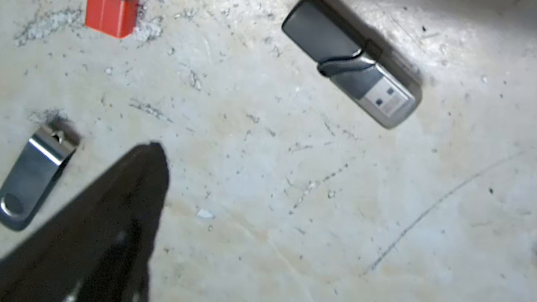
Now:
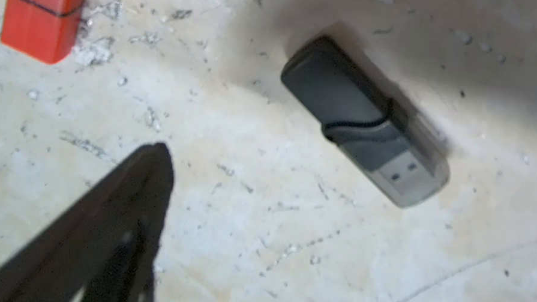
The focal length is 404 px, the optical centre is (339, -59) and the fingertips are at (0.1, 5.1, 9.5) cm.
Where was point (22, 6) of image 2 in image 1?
out of view
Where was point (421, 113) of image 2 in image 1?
[395, 50]
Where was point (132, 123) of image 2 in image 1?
[180, 86]
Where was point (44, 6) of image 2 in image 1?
out of view
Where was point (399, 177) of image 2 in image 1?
[382, 101]
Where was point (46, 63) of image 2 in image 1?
[116, 39]
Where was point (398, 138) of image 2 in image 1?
[375, 66]
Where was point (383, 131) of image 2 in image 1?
[362, 61]
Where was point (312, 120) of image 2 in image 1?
[311, 63]
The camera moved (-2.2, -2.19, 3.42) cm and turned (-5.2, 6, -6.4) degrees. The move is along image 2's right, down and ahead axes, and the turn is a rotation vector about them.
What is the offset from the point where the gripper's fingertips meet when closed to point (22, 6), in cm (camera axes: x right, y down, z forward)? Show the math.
Same point in image 1: out of view, so can't triangulate
Depth ≈ 10.7 cm
Right of the camera = (x − centre x) × depth ÷ focal length = (22 − 339) × 10.7 ÷ 404 = -8.4 cm
Down from the camera = (y − centre y) × depth ÷ focal length = (6 − (-59)) × 10.7 ÷ 404 = 1.7 cm
From the fingertips = (right, down, depth) − fingertips = (-8.4, 1.7, 10.7) − (0.1, 5.1, 9.5) = (-8.5, -3.4, 1.2) cm
Between the fingers? no
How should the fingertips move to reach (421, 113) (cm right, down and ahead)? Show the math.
Same point in image 1: (395, 50)
Lens distortion: small
Without the rotation = (395, 50) rotated by (5.2, -6, 6.4) degrees = (342, 14)
Parallax in y = 14 − 113 = -99 px
Pixels from centre = 14 − (-59) = 73 px
Depth = (focal length × move down − pixels from centre × move ahead) ÷ parallax = (404 × (-2.19) − 73 × 3.42) ÷ (-99) = (-884.76 − 249.66) ÷ (-99) = -1134.42 ÷ (-99) = 11.5 cm
Right of the camera ≈ 2.3 cm
Down from the camera ≈ 4.6 cm
From the fingertips = (right, down, depth) − fingertips = (2.3, 4.6, 11.5) − (0.1, 5.1, 9.5) = (2.2, -0.5, 2.0) cm
Between the fingers? no
